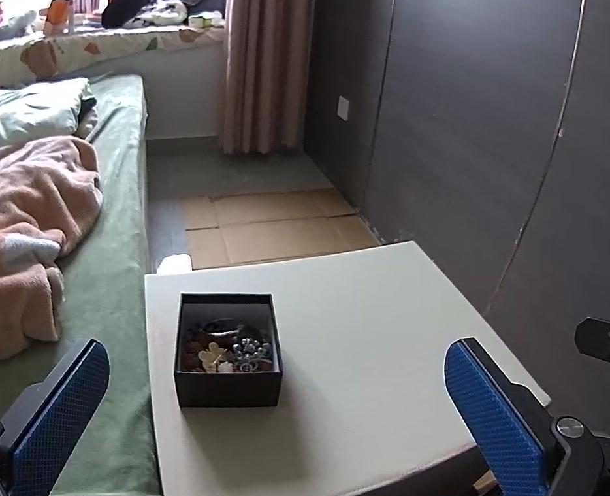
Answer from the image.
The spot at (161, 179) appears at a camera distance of one hundred seventy centimetres.
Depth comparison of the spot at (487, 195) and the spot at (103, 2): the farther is the spot at (103, 2).
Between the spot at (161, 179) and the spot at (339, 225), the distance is eighty-two centimetres.
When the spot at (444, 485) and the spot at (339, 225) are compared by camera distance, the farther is the spot at (339, 225).
